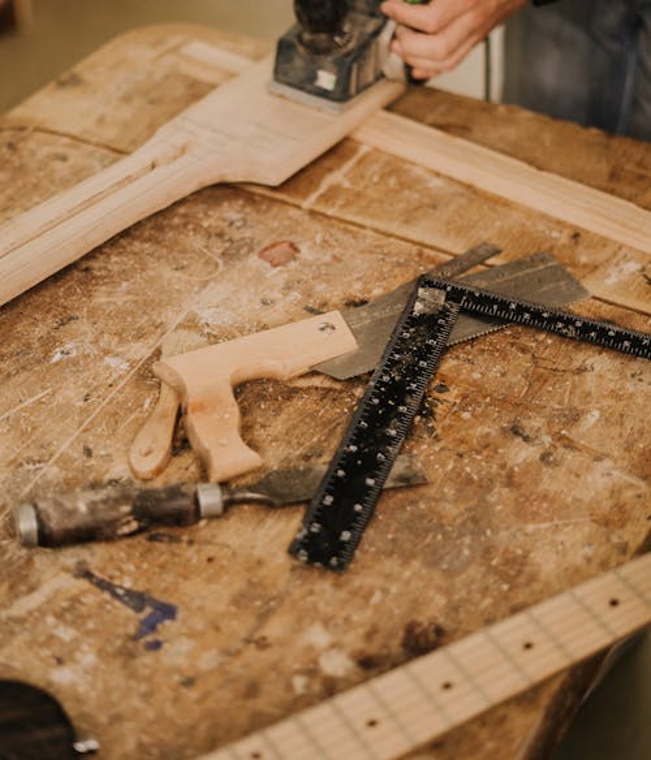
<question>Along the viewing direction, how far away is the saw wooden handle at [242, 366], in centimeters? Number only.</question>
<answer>96.3</answer>
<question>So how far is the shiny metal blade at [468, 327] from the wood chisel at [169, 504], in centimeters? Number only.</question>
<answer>29.3</answer>
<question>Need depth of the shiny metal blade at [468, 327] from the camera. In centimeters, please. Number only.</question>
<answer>102.6</answer>
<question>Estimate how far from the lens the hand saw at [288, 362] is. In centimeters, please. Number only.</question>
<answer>97.6</answer>
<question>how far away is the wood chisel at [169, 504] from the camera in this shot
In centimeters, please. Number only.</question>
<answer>87.1</answer>
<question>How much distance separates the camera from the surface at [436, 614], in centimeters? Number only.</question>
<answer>85.5</answer>
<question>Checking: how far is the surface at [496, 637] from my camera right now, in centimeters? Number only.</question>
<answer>82.0</answer>
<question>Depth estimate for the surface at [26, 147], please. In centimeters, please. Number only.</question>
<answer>119.0</answer>
